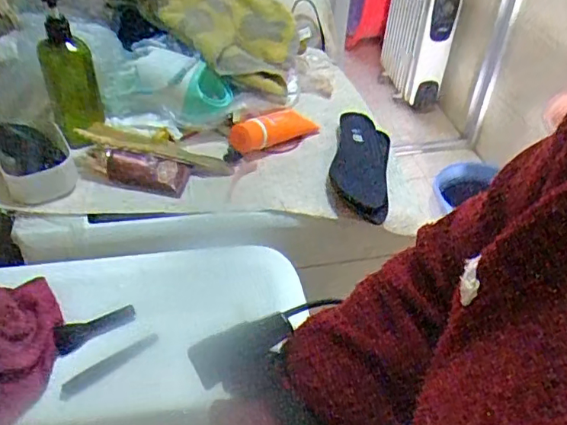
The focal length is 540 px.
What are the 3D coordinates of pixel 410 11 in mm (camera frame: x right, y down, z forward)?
(548, -868, 2325)

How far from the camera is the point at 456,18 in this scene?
2335 mm

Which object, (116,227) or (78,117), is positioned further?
(78,117)

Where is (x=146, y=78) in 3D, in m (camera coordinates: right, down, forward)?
(-0.183, -0.179, 0.720)

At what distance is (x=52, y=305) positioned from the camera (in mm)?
519

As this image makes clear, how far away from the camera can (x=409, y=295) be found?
35.4 cm

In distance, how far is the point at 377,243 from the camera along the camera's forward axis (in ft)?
2.215

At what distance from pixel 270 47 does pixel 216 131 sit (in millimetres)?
182

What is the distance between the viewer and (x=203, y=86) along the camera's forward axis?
71.9cm

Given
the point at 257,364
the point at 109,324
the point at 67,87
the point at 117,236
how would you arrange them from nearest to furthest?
the point at 257,364 → the point at 109,324 → the point at 117,236 → the point at 67,87

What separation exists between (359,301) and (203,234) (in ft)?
0.891

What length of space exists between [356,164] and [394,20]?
1907mm

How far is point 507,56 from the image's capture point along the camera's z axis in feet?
6.789

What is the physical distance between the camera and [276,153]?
0.720 meters

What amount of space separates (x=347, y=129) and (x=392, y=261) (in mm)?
412

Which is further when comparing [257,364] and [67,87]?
[67,87]

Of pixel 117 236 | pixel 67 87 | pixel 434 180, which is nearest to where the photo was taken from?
pixel 117 236

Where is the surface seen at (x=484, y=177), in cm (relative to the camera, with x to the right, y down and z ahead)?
(79.2, -13.7, 212.1)

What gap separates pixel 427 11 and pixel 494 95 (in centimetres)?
47.6

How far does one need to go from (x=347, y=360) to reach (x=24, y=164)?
456 millimetres

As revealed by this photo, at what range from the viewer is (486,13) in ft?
7.446

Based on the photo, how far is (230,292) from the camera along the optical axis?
572 mm

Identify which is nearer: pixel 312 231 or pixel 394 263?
pixel 394 263
